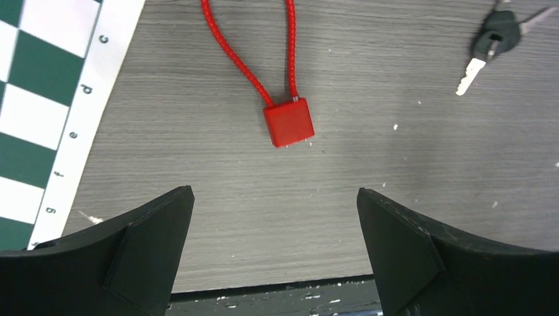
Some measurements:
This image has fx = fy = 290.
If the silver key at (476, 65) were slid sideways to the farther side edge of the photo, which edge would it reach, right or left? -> Left.
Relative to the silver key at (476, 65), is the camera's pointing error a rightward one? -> No.
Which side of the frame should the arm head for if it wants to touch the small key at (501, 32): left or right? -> Right.
